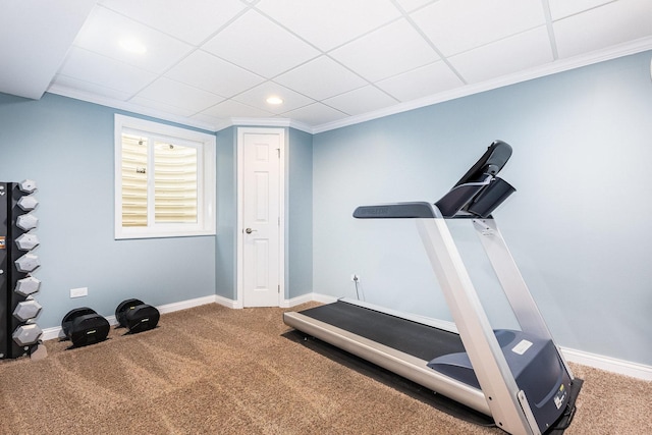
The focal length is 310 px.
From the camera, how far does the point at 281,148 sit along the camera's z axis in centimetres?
389

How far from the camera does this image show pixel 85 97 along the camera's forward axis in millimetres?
2986

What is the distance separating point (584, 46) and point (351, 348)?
2.76 metres

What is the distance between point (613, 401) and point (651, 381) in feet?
1.71

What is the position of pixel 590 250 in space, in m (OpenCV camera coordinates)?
(1.99, 0.25, 2.32)

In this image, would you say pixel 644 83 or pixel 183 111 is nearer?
pixel 644 83

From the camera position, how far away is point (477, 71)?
2.57 m

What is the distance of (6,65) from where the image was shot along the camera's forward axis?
2.15 metres

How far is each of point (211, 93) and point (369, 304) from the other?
266cm

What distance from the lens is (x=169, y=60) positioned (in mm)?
2383

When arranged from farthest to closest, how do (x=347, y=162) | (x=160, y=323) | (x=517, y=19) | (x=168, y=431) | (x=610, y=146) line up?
1. (x=347, y=162)
2. (x=160, y=323)
3. (x=610, y=146)
4. (x=517, y=19)
5. (x=168, y=431)

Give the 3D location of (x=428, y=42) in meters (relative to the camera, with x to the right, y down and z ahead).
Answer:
(0.72, -1.22, 2.15)

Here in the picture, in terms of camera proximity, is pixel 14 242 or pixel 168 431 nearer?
pixel 168 431

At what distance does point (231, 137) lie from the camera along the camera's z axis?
153 inches

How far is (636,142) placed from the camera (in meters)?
2.18

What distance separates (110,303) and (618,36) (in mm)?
4823

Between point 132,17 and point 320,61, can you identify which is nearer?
point 132,17

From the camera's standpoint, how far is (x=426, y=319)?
2783mm

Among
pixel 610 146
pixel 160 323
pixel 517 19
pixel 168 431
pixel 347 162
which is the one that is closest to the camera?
pixel 168 431

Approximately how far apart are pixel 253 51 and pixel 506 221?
97.4 inches

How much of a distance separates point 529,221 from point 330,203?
2190 mm

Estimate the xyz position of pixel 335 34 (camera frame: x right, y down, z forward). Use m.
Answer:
(0.06, -1.23, 2.06)

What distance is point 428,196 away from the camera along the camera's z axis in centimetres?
313
